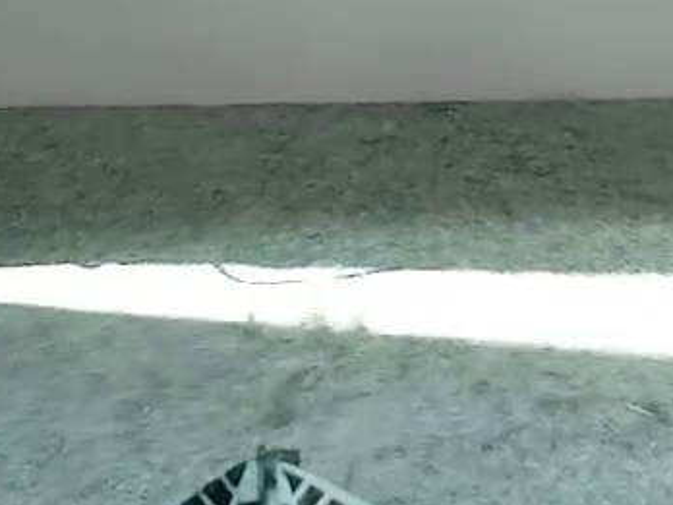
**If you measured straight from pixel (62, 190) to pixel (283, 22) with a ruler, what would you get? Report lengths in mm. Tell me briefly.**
The distance from pixel (62, 190) to pixel (283, 22) is 137 millimetres.

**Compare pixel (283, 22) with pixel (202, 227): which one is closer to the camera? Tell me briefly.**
Weighing pixel (283, 22) against pixel (202, 227) for camera distance, the nearer is pixel (202, 227).

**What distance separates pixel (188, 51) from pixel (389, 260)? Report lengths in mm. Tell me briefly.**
As the crow flies, pixel (188, 51) to pixel (389, 260) is 184 millimetres.

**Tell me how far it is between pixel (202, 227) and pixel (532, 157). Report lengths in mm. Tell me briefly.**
Pixel (202, 227) and pixel (532, 157) are 152 millimetres apart.

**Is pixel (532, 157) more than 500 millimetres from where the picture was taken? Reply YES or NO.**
NO.

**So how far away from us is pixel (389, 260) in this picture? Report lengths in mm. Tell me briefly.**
The estimated depth of pixel (389, 260) from the camera is 346 millimetres.

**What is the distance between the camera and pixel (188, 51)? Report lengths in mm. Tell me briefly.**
The distance between the lens and pixel (188, 51) is 460 millimetres.

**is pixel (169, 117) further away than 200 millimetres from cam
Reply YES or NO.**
YES.

